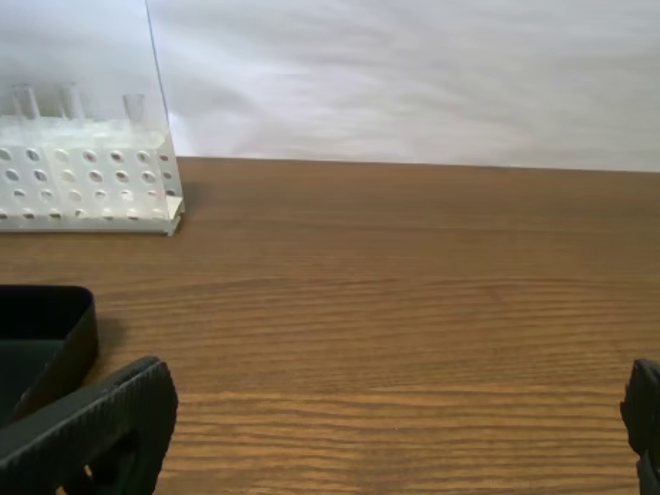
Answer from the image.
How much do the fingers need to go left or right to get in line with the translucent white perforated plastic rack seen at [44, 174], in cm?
33.1 centimetres left, roughly.
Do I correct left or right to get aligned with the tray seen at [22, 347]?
That's left.
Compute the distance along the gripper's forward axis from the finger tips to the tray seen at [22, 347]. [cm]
13.5 centimetres in the pointing direction.
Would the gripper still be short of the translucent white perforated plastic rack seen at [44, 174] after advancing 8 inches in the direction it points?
yes
